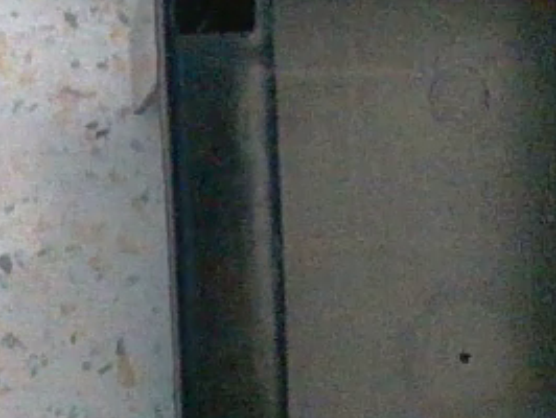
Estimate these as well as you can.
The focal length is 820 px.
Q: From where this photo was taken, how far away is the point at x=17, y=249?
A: 14.3 centimeters
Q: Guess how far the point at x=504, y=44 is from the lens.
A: 15.4 centimeters
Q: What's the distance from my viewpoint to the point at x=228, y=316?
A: 7.1 centimeters
